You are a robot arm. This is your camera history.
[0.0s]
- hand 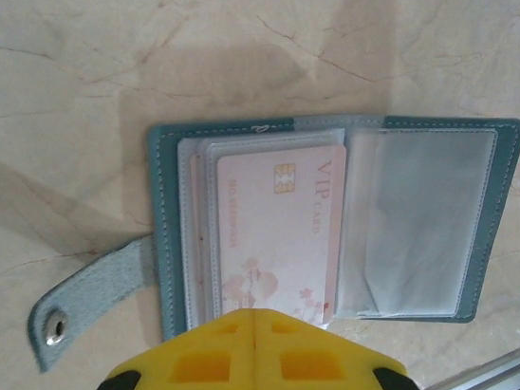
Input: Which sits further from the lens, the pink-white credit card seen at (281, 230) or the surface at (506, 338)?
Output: The surface at (506, 338), I'd say.
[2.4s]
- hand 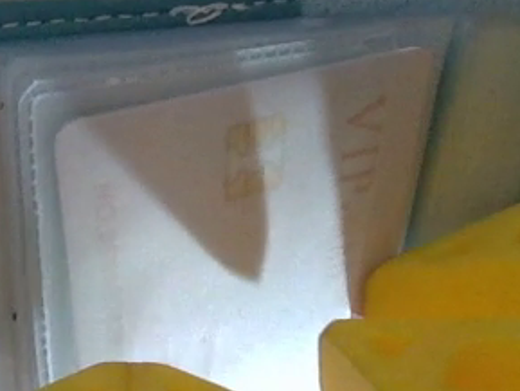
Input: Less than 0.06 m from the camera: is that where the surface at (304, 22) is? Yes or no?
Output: no
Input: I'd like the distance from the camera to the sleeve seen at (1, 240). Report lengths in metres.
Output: Estimated at 0.087 m.
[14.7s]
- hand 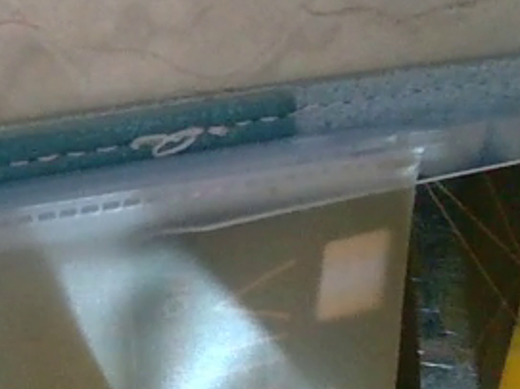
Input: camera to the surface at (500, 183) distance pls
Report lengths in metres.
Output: Roughly 0.095 m from the viewpoint.
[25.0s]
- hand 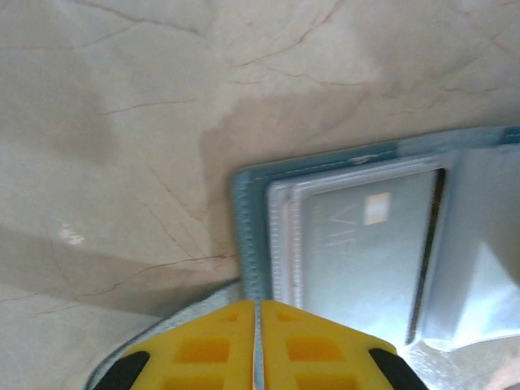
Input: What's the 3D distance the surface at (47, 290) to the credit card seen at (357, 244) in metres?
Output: approx 0.105 m
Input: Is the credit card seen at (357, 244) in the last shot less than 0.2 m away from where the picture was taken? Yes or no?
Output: yes
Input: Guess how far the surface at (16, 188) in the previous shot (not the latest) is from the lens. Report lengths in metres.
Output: It's 0.071 m away.
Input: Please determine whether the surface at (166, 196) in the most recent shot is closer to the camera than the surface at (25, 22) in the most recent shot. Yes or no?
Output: no
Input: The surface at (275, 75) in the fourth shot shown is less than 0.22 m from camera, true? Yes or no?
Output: yes
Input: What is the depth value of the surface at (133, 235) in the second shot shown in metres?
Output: Roughly 0.092 m.
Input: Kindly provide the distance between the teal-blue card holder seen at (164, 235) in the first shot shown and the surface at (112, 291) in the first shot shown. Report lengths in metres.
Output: I'd say 0.027 m.
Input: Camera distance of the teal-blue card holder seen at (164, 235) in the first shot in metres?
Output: The camera is 0.137 m from the teal-blue card holder seen at (164, 235) in the first shot.
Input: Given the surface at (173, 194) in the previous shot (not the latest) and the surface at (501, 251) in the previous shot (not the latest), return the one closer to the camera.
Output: I'd say the surface at (173, 194) in the previous shot (not the latest).
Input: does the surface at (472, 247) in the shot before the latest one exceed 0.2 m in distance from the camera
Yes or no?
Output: no
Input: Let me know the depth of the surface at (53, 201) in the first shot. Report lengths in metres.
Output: I'd estimate 0.124 m.
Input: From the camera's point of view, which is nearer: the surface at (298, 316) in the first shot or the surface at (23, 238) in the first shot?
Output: Pretty sure it's the surface at (23, 238) in the first shot.
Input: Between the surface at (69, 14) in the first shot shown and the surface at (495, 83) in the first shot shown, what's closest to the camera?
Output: I'd say the surface at (69, 14) in the first shot shown.
